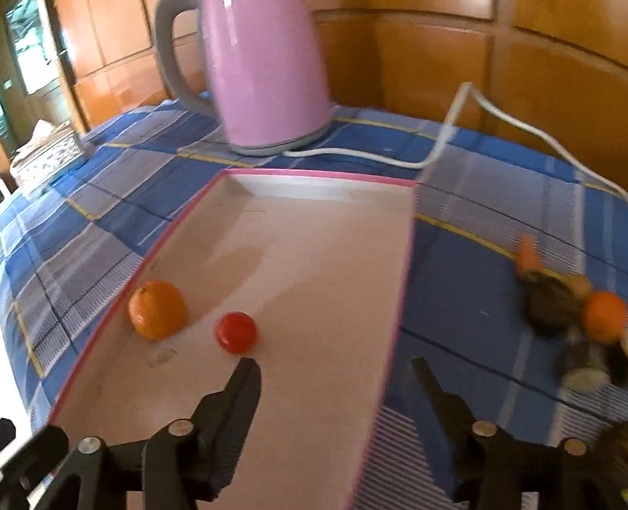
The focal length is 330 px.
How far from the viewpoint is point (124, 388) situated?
0.18 m

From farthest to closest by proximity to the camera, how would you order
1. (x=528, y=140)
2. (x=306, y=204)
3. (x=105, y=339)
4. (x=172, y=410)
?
1. (x=528, y=140)
2. (x=306, y=204)
3. (x=105, y=339)
4. (x=172, y=410)

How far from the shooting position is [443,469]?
0.06 meters

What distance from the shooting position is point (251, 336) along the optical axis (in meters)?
0.18

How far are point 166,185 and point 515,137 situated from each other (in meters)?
0.44

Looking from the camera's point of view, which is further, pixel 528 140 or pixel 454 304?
pixel 528 140

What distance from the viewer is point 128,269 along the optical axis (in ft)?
0.87

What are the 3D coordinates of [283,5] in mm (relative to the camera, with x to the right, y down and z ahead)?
(-35, -260, 264)

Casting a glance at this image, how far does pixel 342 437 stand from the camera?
0.15m

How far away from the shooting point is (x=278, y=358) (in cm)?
18.3

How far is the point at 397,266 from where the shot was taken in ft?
0.72

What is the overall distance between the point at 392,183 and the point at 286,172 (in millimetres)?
94

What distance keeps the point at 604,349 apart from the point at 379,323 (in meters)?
0.15

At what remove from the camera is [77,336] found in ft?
0.70

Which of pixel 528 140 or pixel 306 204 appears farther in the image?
pixel 528 140

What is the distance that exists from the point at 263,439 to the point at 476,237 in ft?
0.70

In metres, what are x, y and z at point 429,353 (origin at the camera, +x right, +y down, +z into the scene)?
(0.069, 0.058, 0.179)

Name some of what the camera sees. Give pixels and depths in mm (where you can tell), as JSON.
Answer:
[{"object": "pink-rimmed tray", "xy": [390, 329]}, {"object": "small red tomato", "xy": [235, 331], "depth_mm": 177}, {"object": "orange", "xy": [156, 308], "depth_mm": 186}]
